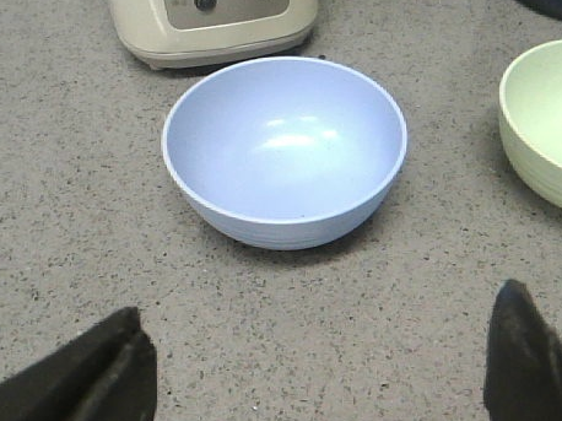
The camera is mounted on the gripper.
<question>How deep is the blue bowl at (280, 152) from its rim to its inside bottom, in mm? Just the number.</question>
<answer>48</answer>
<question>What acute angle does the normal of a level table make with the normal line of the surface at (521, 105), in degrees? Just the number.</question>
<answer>67</answer>
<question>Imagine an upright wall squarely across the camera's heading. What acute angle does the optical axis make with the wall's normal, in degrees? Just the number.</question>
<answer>49</answer>
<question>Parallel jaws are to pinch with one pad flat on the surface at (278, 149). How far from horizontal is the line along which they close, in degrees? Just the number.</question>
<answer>70</answer>
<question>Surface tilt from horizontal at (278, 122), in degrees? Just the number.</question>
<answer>46</answer>
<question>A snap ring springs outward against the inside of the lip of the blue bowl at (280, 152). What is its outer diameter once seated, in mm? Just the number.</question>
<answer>128</answer>
